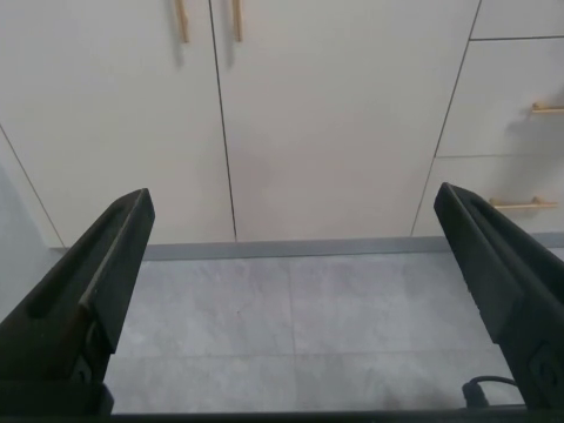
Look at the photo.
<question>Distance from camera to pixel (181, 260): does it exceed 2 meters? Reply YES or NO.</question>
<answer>NO</answer>
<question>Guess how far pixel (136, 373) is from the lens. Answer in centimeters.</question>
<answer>76.3 centimeters</answer>
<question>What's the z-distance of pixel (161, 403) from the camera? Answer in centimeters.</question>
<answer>72.2 centimeters</answer>
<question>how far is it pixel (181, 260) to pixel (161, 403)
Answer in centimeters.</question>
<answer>36.6 centimeters</answer>
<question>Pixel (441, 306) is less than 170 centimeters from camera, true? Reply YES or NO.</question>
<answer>YES</answer>
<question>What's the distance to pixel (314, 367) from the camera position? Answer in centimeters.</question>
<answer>78.7 centimeters</answer>
